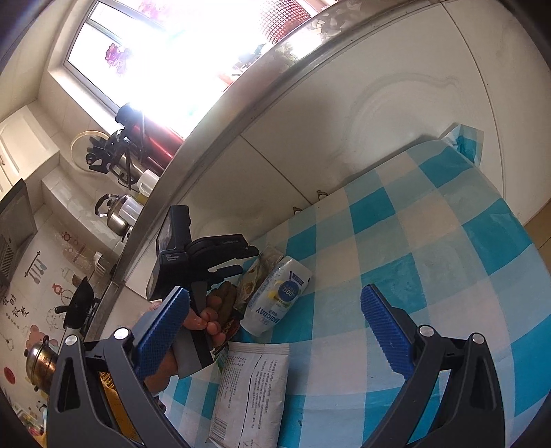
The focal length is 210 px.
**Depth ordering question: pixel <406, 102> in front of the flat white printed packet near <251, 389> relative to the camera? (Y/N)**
N

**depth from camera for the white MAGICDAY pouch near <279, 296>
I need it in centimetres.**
21.4 centimetres

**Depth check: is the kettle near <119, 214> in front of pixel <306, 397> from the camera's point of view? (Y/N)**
N

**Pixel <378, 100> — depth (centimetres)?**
22.9 centimetres

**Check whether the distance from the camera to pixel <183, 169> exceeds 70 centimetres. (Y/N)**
N

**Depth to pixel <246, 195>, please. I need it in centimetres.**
36.4 centimetres

